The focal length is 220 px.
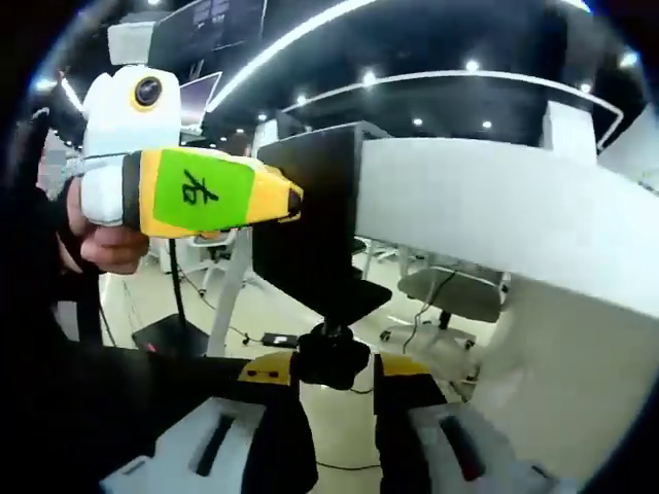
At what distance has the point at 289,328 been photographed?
3.805ft

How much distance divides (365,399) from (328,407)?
5.97 inches

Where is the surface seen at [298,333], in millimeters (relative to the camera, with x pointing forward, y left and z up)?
(1124, 226, -479)

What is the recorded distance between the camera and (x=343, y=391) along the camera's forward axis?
2.486 feet

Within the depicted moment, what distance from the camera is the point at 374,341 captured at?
113.4 centimetres

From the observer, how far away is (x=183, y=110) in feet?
1.614

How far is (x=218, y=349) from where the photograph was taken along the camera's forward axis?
657 millimetres

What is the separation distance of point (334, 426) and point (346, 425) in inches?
1.77

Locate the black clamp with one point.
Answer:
[315, 237]

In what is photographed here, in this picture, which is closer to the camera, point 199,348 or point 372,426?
point 372,426

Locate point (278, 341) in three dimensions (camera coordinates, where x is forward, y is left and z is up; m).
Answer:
(1.011, 0.309, -0.480)

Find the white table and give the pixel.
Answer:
(535, 221)

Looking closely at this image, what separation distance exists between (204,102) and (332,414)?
3.894ft

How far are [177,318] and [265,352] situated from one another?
1.687 ft

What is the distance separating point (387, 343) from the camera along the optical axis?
1.118 m

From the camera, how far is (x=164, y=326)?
2.532 ft

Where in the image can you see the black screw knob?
(330, 360)

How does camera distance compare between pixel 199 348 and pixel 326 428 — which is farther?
pixel 199 348

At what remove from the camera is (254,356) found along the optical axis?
0.877 meters
